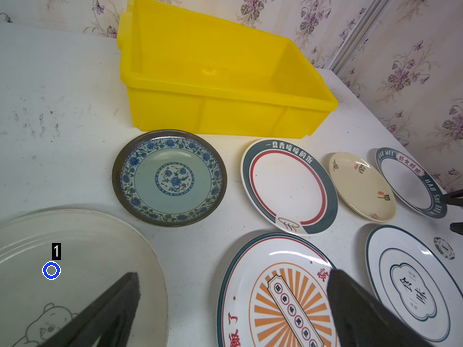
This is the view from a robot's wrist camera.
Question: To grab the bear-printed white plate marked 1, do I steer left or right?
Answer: Left, I think.

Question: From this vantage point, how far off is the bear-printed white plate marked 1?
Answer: About 18.9 centimeters.

